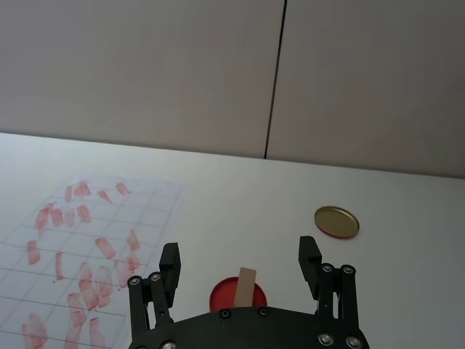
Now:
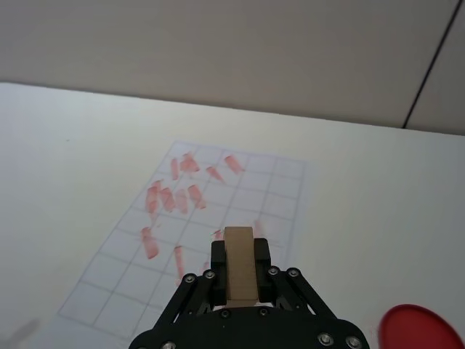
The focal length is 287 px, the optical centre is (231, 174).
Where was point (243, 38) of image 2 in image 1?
[132, 90]
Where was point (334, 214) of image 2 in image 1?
[197, 221]
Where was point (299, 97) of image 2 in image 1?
[182, 136]
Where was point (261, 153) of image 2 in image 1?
[147, 179]
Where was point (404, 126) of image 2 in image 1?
[263, 158]
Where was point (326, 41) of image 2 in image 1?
[194, 93]
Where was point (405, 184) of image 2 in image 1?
[255, 197]
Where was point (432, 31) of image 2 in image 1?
[262, 89]
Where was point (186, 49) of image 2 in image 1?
[86, 97]
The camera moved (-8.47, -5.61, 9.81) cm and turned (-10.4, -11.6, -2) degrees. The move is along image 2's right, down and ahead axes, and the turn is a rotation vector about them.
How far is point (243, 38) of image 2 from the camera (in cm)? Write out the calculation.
In image 1: (132, 90)
Lens distortion: small
Corrected for the turn = (132, 90) rotated by (10.4, 11.6, 2) degrees = (193, 33)
Disparity in x = 193 - 243 = -50 px
Pixels from centre = 193 - 231 = -38 px
Depth = (focal length * move right - pixels from centre * move ahead) / disparity = (287 * (-8.47) - (-38) * 9.81) / (-50) = (-2430.89 - (-372.78)) / (-50) = -2058.11 / (-50) = 41.2 cm
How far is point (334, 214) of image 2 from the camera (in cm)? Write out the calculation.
In image 1: (197, 221)
Lens distortion: small
Corrected for the turn = (197, 221) rotated by (10.4, 11.6, 2) degrees = (255, 168)
Disparity in x = 255 - 334 = -79 px
Pixels from centre = 255 - 231 = 24 px
Depth = (focal length * move right - pixels from centre * move ahead) / disparity = (287 * (-8.47) - 24 * 9.81) / (-79) = (-2430.89 - 235.44) / (-79) = -2666.33 / (-79) = 33.8 cm
